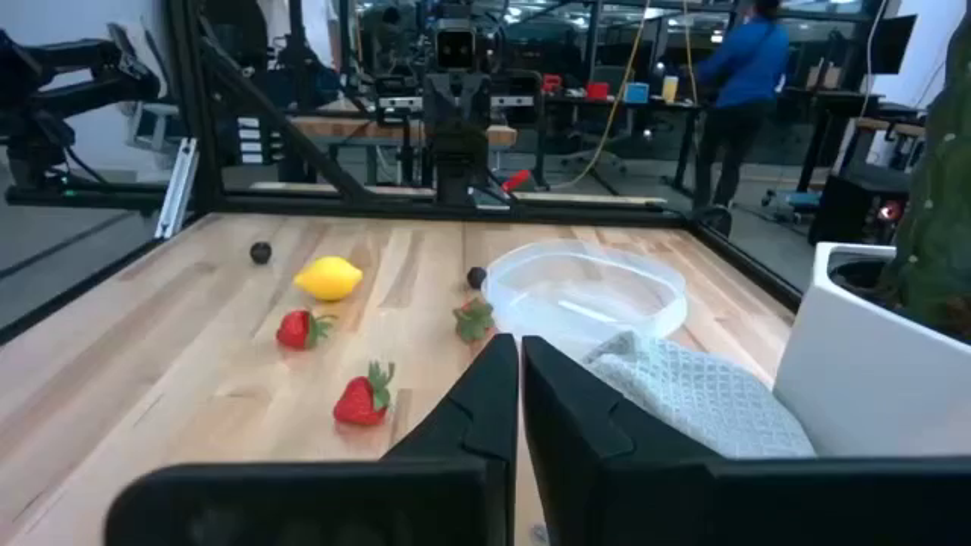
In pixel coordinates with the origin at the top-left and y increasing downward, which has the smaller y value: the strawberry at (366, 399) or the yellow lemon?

the yellow lemon

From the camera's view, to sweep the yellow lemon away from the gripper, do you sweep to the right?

no

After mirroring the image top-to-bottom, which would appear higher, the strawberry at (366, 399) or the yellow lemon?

the strawberry

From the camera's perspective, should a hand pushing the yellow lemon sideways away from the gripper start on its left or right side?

right

